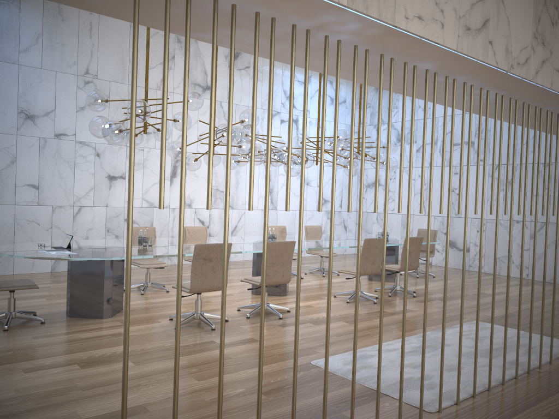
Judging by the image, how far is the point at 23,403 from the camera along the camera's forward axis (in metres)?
3.46

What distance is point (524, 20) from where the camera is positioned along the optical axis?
3576 mm

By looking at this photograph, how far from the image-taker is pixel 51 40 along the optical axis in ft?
29.3

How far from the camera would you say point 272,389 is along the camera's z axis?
153 inches

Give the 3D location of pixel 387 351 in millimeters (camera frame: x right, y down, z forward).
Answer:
(1104, 1444, 4934)

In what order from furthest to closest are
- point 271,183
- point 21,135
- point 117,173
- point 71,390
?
point 271,183 > point 117,173 > point 21,135 > point 71,390

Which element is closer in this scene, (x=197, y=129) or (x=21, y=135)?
(x=21, y=135)

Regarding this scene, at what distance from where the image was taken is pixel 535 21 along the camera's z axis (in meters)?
3.69

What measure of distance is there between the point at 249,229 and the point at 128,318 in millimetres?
9857

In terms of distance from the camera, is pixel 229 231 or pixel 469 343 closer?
pixel 469 343

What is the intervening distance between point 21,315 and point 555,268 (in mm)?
5755

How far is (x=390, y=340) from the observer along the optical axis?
17.8 ft

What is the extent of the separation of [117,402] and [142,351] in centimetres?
117

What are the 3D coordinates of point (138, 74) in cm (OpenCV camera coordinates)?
(-291, -279, 998)

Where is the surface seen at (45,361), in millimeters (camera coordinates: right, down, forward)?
(-2093, 1360, 4332)

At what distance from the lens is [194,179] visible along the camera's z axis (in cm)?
1089

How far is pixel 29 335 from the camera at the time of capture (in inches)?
201

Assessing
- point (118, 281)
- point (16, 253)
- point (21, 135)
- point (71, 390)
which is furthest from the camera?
point (21, 135)

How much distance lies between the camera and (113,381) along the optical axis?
3.94 meters

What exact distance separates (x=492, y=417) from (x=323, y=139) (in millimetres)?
2448

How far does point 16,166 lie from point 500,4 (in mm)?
8199

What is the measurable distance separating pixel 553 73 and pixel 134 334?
472cm

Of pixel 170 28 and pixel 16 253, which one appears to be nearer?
pixel 170 28
